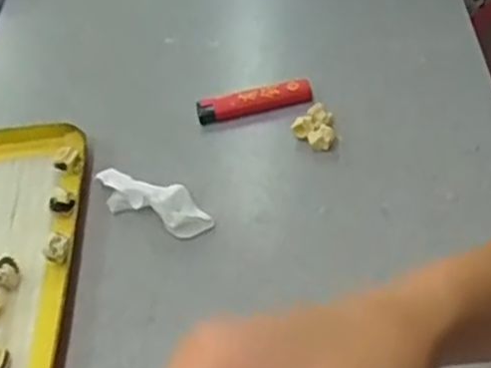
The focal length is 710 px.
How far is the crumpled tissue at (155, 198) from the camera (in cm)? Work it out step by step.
Edge pixels: (95, 177), (214, 224)
Actual size ~ 7.8 cm
Size in pixels = sqrt((214 - 95)**2 + (224 - 177)**2) = 128 px
Depth = focal length * actual size / size in pixels = 710 * 7.8 / 128 = 43.3 cm
